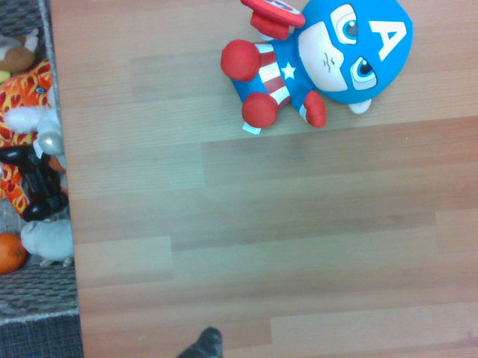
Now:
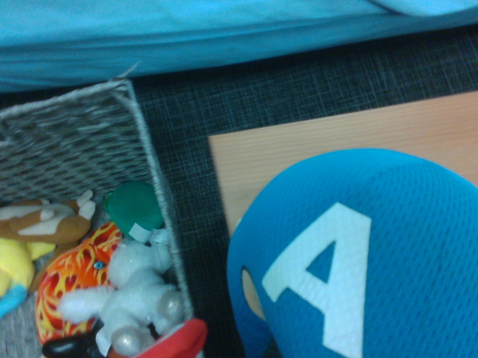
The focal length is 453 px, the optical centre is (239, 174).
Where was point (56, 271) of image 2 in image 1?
[4, 90]
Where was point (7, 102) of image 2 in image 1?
out of view
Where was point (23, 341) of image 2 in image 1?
out of view
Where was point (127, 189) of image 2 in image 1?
hidden
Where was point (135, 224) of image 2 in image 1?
hidden
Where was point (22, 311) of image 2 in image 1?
out of view
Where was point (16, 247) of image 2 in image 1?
out of view
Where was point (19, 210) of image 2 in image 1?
out of view
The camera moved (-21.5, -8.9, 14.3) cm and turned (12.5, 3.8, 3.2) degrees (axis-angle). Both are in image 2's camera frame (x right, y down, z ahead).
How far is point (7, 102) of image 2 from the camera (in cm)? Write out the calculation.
Match in image 1: out of view, so can't triangulate
Depth by eye ≈ 80.1 cm
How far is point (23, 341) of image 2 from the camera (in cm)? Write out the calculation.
Match in image 1: out of view, so can't triangulate
Depth by eye ≈ 71.7 cm
